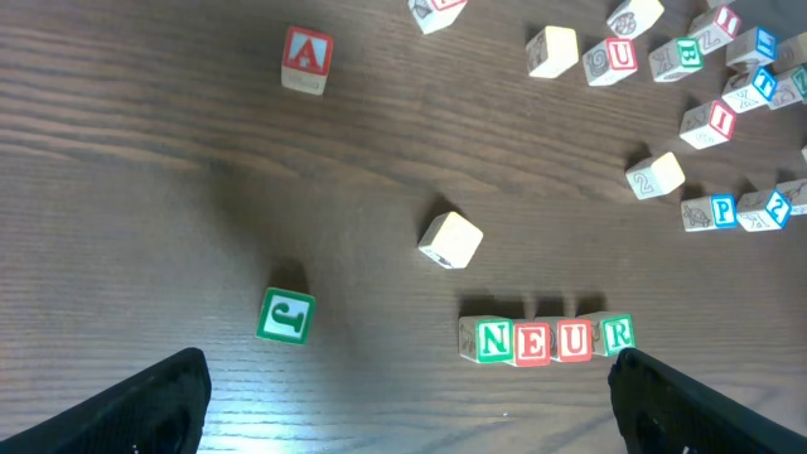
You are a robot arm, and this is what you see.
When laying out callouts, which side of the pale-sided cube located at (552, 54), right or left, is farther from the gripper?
Right
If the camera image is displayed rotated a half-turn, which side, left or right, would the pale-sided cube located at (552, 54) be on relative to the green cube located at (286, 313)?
Left
